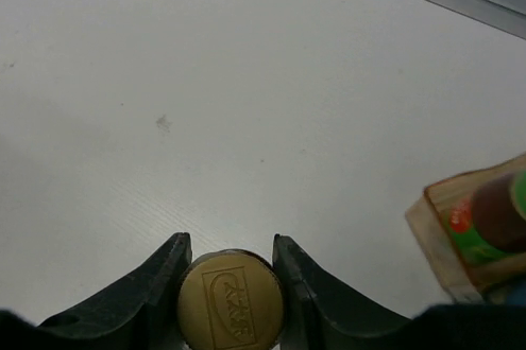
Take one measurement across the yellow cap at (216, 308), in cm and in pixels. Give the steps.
Actual span ~ 2.6 cm
Endpoints: (177, 308), (283, 308)
Apparent span = 283 - 177 = 106 px
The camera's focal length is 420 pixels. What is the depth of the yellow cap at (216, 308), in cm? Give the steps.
Distance = focal length * actual span / apparent span = 420 * 2.6 / 106 = 10.3 cm
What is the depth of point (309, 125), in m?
0.403
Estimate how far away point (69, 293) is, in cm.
37.2
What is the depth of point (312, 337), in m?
0.075
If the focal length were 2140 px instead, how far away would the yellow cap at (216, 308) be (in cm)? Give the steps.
Distance = focal length * actual span / apparent span = 2140 * 2.6 / 106 = 52.5 cm
